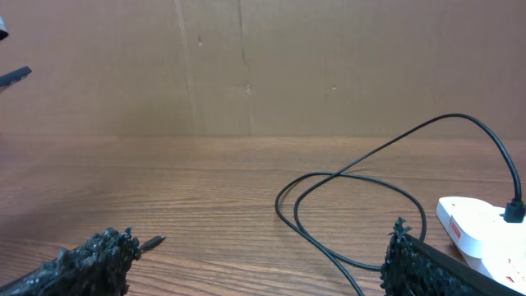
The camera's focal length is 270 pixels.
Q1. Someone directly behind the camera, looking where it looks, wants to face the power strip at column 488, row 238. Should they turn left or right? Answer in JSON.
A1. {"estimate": "right"}

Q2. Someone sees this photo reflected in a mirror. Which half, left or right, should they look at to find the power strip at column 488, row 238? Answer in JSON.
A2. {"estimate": "left"}

